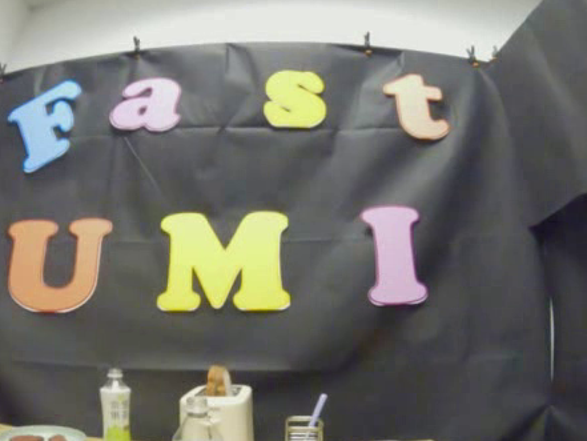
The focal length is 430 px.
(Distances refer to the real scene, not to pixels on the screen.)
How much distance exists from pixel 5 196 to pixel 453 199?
1339mm

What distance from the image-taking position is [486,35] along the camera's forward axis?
1503 millimetres

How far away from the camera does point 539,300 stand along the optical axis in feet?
3.159

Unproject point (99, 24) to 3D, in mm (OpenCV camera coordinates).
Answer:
(-794, -1040, 1548)

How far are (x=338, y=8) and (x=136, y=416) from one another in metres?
1.790

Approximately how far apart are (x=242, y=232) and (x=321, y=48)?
82.5cm

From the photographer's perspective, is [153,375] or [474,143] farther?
[474,143]

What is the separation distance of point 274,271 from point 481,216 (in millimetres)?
586

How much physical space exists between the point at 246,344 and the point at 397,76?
1.073 meters

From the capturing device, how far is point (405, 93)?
1.291 m

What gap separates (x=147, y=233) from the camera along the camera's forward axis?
1.115m

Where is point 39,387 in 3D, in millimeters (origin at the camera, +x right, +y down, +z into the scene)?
(-687, 483, 921)

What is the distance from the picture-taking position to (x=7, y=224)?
1111mm

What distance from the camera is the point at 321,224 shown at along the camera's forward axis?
3.736 ft

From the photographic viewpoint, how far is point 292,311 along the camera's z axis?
3.406ft

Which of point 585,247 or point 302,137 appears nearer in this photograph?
point 585,247

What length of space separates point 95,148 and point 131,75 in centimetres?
35.9

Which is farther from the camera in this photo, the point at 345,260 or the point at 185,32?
the point at 185,32

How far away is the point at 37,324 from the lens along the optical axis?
0.991 metres

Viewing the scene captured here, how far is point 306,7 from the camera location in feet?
5.086

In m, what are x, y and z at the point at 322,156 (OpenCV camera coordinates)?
(0.085, -0.214, 1.226)

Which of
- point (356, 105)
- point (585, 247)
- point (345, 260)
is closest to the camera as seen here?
point (585, 247)

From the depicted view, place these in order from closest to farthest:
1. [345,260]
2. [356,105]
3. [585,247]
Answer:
[585,247] < [345,260] < [356,105]
